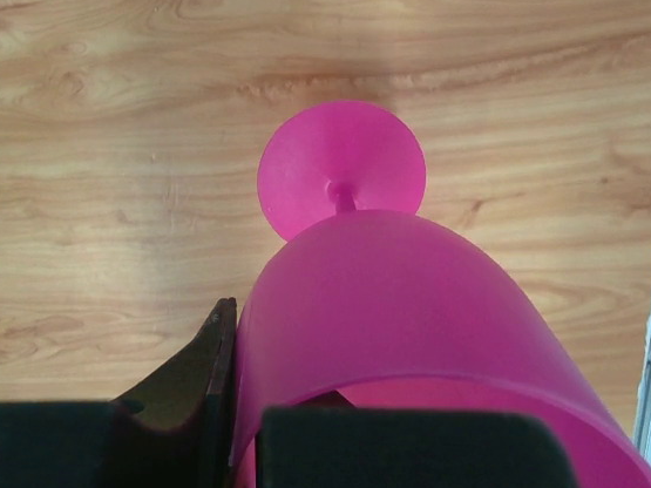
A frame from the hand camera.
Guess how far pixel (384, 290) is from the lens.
I'd estimate 96 mm.

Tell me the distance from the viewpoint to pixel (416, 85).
The depth is 262 mm.

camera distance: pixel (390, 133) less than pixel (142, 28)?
yes

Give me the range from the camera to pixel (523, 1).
About 252 mm.

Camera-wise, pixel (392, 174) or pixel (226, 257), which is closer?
Pixel (392, 174), I think.

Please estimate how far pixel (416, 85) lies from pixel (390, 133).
I get 82 mm.

